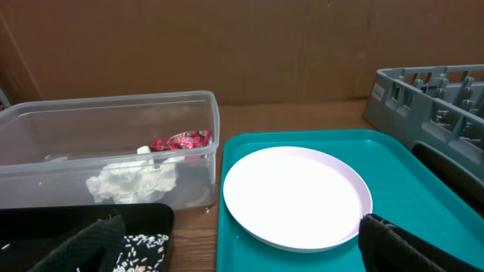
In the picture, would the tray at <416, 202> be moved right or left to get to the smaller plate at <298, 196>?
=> left
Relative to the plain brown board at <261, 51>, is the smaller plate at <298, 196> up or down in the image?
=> down
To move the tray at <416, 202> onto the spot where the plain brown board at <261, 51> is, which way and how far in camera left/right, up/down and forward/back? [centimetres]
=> left by 18.8cm, up by 28.2cm and forward by 23.6cm
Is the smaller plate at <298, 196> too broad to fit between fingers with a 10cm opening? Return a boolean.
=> true
